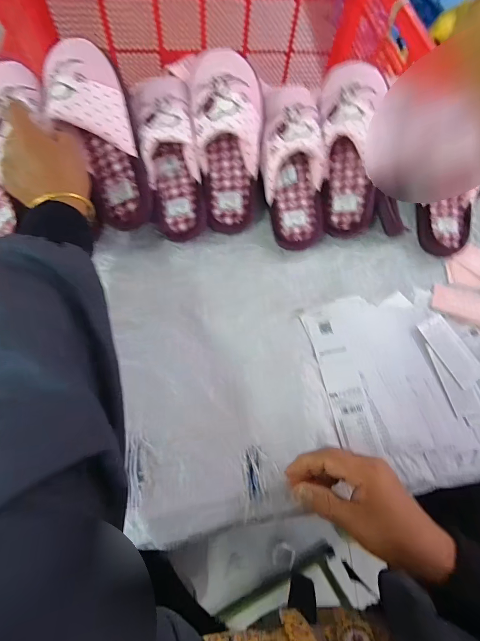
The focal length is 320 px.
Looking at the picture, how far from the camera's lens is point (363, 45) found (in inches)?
38.31

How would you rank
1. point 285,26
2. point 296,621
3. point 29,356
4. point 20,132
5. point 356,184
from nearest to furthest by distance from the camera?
point 29,356, point 296,621, point 20,132, point 356,184, point 285,26

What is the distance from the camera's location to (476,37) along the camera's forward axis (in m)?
1.027

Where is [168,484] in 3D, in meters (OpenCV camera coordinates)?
(-0.077, 0.179, 0.346)

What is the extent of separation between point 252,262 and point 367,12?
0.977m

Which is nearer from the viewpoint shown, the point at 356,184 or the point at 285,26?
the point at 356,184

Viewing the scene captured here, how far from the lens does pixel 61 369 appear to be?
222 mm

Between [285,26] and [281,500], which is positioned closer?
[281,500]

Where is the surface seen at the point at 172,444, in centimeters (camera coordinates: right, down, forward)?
(-7.7, 14.2, 36.4)

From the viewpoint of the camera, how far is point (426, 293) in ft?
1.543

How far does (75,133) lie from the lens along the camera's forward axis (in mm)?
408

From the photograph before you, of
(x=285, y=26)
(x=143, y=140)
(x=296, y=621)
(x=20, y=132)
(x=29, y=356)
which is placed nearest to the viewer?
(x=29, y=356)

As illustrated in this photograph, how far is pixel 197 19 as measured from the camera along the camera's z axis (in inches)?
38.01

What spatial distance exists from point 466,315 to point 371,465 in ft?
0.989

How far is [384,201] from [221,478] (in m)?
0.432

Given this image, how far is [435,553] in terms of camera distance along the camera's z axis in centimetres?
25.4

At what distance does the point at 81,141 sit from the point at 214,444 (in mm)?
421

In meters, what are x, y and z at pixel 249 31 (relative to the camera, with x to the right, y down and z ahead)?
(0.029, -0.909, 1.001)

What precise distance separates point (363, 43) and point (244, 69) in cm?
80.7

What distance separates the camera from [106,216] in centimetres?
43.8

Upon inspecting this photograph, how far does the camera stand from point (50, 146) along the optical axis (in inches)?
13.82

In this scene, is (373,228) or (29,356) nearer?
(29,356)

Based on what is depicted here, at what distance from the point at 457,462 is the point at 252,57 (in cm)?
127.5
